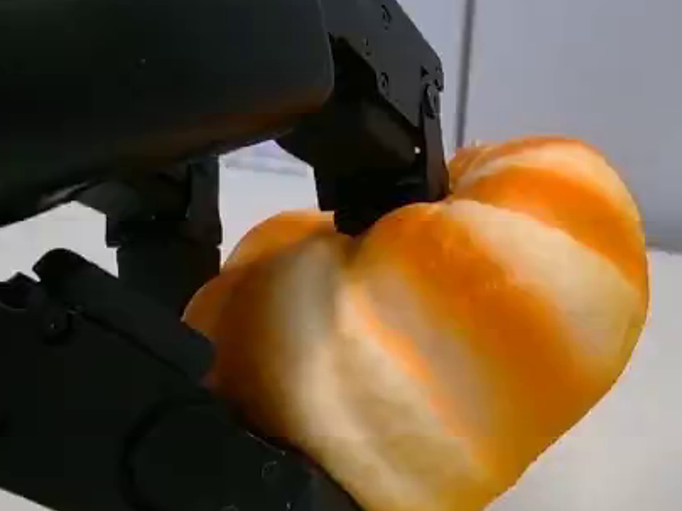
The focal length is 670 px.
Query: how far between the surface at 674,218 and the surface at 485,100
(Unit: cm)
Result: 15.2 centimeters
Query: camera to the surface at 564,473 distance pls
(Unit: cm)
Result: 25.4 centimeters
Query: Measure how far the surface at 677,162 and the surface at 530,43 are from each other. (Unit: cm)
Result: 12.4 centimeters
Query: What distance separates the surface at 463,9 from the camera, in cm?
Result: 44.2 centimeters
Query: Estimate how far from the lens the surface at 530,43 is. (Unit: cm)
Result: 43.5 centimeters
Query: Judging from the image, how far is the surface at 622,171 from the surface at 463,9, in cm?
Result: 15.2 centimeters
Query: How far is the surface at 485,100 from where the picture was taken, in cm?
Result: 46.6 centimeters
